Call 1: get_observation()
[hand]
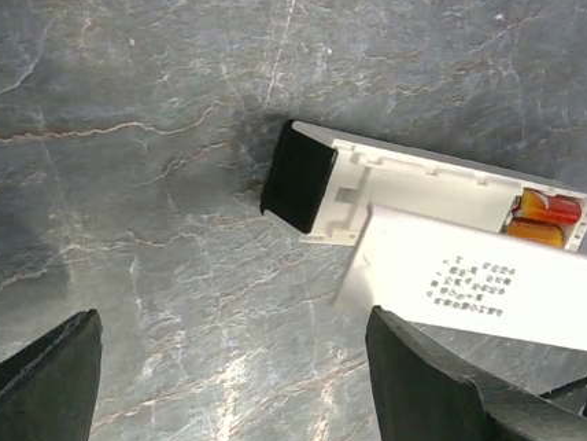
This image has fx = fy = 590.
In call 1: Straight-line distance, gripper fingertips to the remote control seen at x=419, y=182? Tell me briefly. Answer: About 7.1 centimeters straight-line.
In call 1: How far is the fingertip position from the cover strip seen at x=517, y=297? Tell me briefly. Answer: Estimated at 7.8 centimeters.
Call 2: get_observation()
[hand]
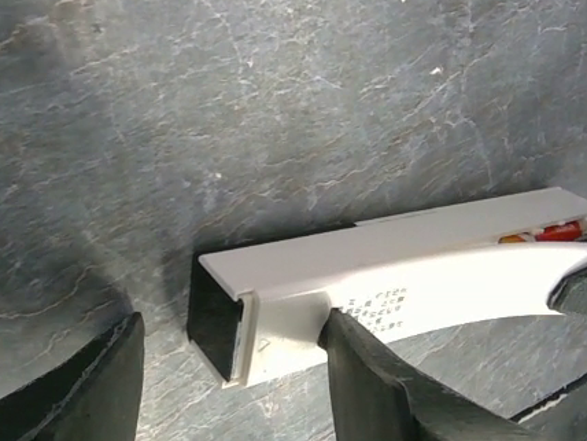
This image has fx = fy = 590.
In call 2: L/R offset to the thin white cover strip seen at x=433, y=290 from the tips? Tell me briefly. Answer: Estimate: 5.5 centimeters right.
